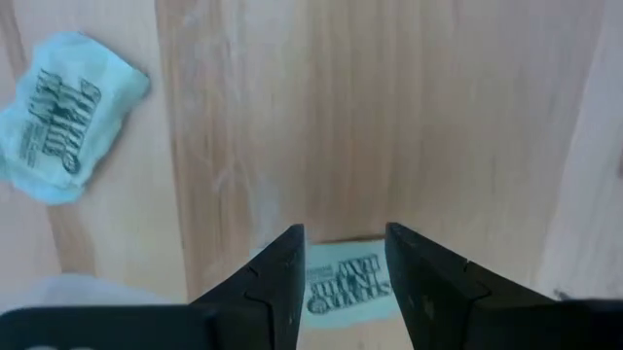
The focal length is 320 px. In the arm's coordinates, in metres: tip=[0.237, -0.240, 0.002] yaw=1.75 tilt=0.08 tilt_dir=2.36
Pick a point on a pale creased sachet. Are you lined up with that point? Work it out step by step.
Pale creased sachet: at (67, 116)
Spot straight below the gripper: (341, 227)
Error right in the picture: about -0.087 m
Error up in the picture: about 0.040 m
Picture right, in the arm's axes = (cos(yaw), sin(yaw)) = (cos(1.75), sin(1.75)) = (-0.178, 0.984)
Picture up, in the arm's axes = (-sin(yaw), cos(yaw)) = (-0.984, -0.178)
Move = error right * picture right + error up * picture up = -0.087 * (-0.178, 0.984) + 0.040 * (-0.984, -0.178) = (-0.024, -0.093) m
Goal = tip + move = (0.237, -0.240) + (-0.024, -0.093) = (0.213, -0.333) m
Length of the move = sqrt((-0.024)^2 + (-0.093)^2) = 0.096 m
Lined up (within 0.02 m)? 0.096 >= 0.02, so no
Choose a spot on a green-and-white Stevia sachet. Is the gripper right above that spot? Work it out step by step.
Green-and-white Stevia sachet: at (347, 282)
Spot straight below the gripper: (341, 227)
Error right in the picture: about 0.002 m
Error up in the picture: about -0.022 m
Picture right, in the arm's axes = (cos(yaw), sin(yaw)) = (cos(1.75), sin(1.75)) = (-0.178, 0.984)
Picture up, in the arm's axes = (-sin(yaw), cos(yaw)) = (-0.984, -0.178)
Move = error right * picture right + error up * picture up = 0.002 * (-0.178, 0.984) + (-0.022) * (-0.984, -0.178) = (0.021, 0.006) m
Goal = tip + move = (0.237, -0.240) + (0.021, 0.006) = (0.258, -0.234) m
Length of the move = sqrt(0.021^2 + 0.006^2) = 0.022 m
Lined up (within 0.02 m)? 0.022 >= 0.02, so no
